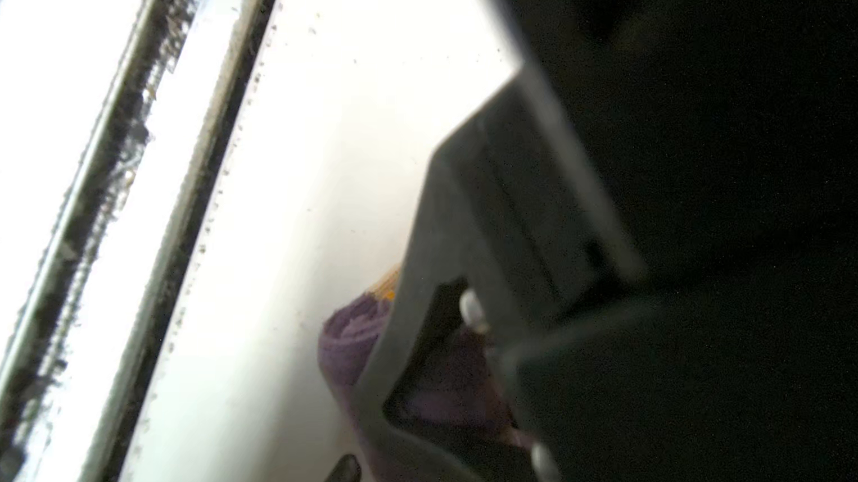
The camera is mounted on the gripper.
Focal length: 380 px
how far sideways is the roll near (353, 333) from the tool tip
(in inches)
left 0.8
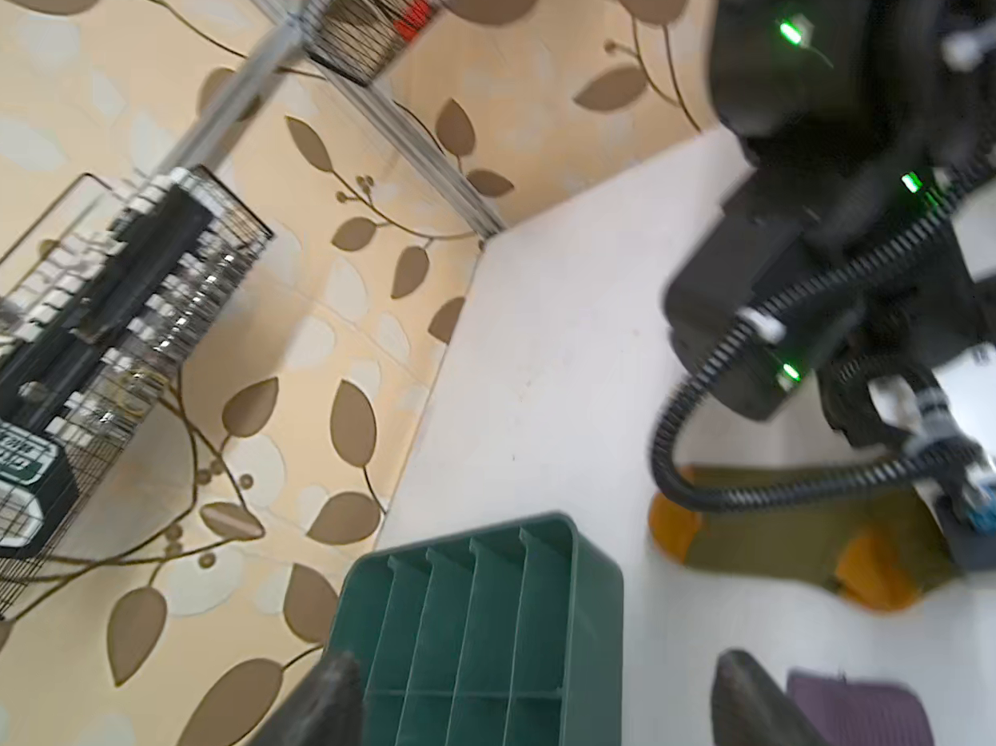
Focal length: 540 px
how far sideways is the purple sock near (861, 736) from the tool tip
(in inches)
right 6.9
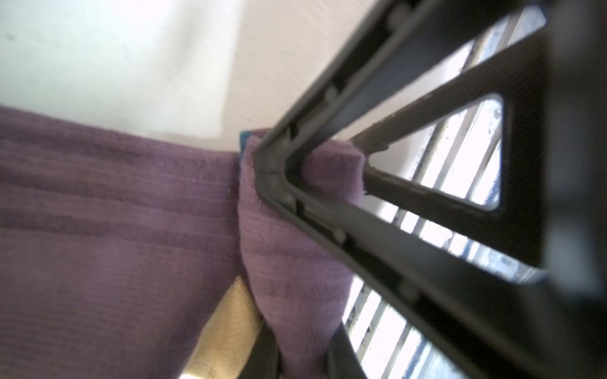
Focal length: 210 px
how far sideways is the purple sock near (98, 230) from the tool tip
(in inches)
left 2.8
